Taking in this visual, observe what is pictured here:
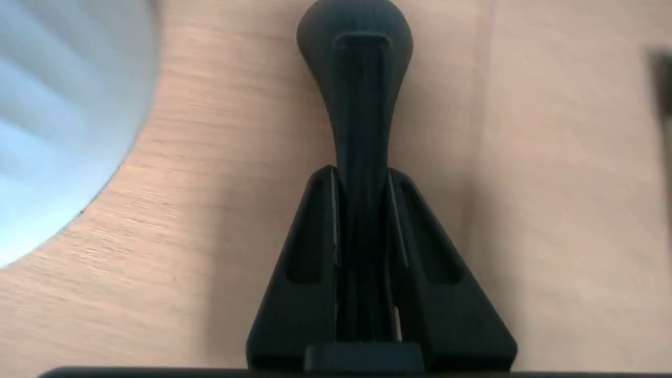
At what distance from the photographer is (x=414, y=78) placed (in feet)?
0.513
